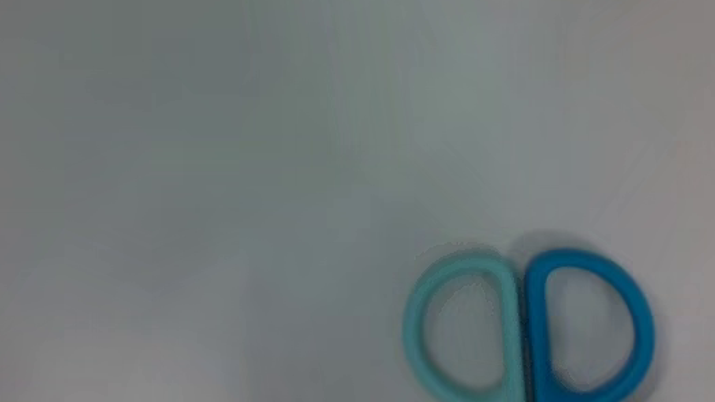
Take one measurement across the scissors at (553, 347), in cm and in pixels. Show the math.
True span ≈ 5.3 cm
Edges: (405, 347), (654, 347)
Span in pixels = 654 - 405 = 249 px
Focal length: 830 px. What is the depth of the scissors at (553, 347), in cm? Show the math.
Distance from the camera = focal length · true span / span in pixels = 830 · 5.3 / 249 = 17.7 cm
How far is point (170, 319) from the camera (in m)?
0.195
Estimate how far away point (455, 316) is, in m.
0.188
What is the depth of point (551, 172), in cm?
18.9
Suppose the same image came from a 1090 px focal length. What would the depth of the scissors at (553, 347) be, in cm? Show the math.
Distance from the camera = focal length · true span / span in pixels = 1090 · 5.3 / 249 = 23.2 cm
